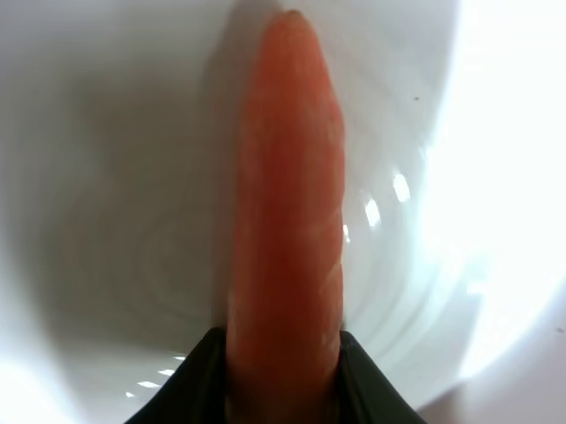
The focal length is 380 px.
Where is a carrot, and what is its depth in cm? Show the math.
Pixel: (284, 296)
Endpoints: (238, 214), (341, 221)
Size in the image = √((341 - 238)² + (221 - 214)²) = 103 px
Actual size ≈ 1.9 cm
Distance = focal length · actual size / size in the image = 380 · 1.9 / 103 = 7.0 cm
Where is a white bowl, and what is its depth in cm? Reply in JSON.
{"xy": [70, 104], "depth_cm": 6.6}
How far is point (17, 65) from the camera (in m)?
0.062
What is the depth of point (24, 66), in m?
0.062
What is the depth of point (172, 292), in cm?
8.6
